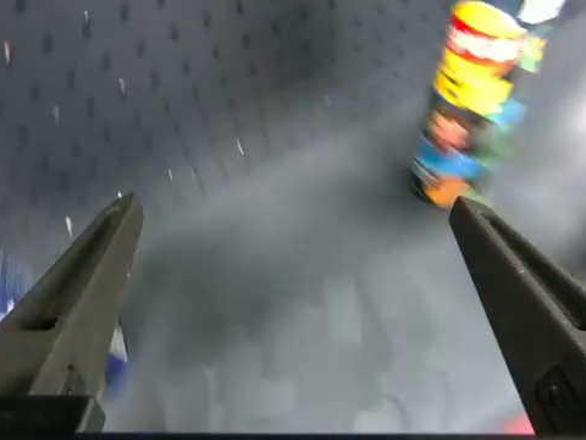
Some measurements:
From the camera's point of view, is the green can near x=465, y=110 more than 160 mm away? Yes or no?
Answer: yes
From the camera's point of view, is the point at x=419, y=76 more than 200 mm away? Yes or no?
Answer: yes
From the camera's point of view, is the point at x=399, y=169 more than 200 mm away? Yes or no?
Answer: yes
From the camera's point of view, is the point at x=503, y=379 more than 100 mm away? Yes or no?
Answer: yes
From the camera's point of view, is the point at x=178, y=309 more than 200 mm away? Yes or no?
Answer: yes
